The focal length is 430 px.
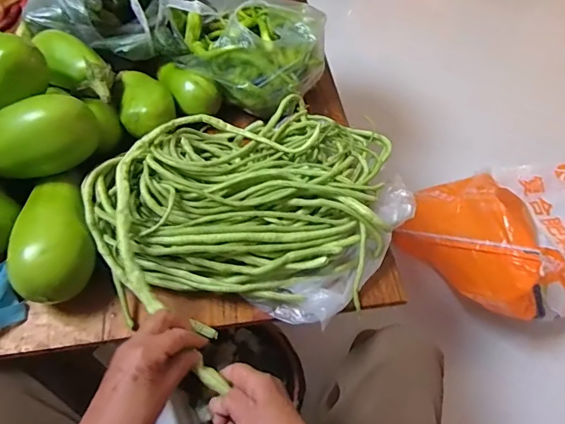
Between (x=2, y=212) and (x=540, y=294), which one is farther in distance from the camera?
(x=540, y=294)

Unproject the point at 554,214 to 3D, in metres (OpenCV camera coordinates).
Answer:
(0.829, 0.007, 1.304)

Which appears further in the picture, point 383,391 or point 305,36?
point 305,36

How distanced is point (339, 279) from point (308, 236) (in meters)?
0.074

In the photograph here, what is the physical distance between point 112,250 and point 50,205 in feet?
0.300

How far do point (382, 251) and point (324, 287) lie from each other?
91mm

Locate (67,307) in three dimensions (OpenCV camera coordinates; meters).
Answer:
(-0.258, 0.114, 0.518)

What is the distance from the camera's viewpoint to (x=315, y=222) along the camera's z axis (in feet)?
1.858

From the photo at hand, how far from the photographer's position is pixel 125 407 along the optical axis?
363mm

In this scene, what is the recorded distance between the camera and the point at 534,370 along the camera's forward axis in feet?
4.120

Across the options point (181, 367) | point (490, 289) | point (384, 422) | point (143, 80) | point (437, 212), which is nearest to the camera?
point (181, 367)

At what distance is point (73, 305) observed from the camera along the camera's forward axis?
1.706ft

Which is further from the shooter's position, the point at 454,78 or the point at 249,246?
the point at 454,78

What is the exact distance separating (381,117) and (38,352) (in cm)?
140.3

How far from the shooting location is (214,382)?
41.9 cm

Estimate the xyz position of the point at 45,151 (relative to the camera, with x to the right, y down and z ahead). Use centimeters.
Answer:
(-28.5, -7.3, 51.9)

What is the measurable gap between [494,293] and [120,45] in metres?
0.833

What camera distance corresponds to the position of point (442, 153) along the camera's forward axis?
157.3 cm

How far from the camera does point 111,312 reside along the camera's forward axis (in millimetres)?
529

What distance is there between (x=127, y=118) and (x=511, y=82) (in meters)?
1.434

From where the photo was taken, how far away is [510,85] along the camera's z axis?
152.7cm

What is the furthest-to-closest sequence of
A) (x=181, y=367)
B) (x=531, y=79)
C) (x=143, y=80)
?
(x=531, y=79) → (x=143, y=80) → (x=181, y=367)

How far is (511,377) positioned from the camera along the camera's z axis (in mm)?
1288
